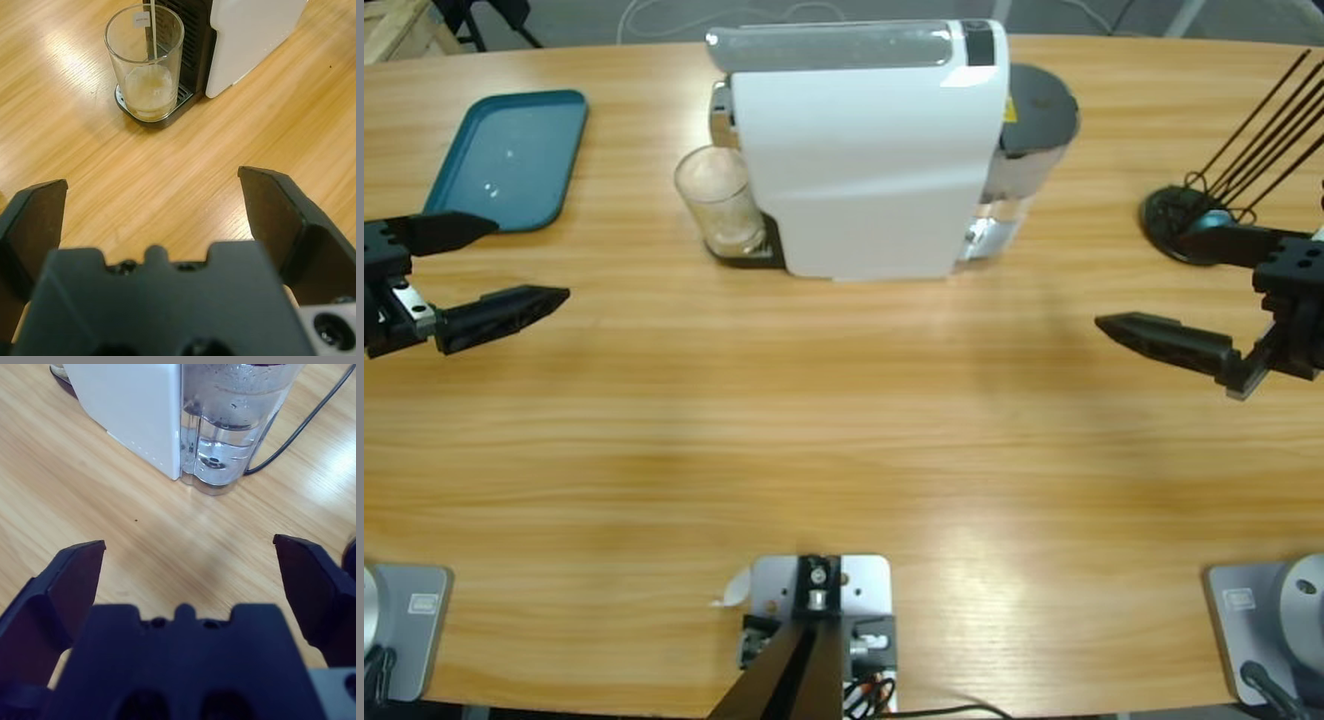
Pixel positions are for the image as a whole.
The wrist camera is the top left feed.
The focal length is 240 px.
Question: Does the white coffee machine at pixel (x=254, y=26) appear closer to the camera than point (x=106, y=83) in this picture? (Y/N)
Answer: Y

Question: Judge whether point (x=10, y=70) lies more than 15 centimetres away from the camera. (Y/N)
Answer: Y

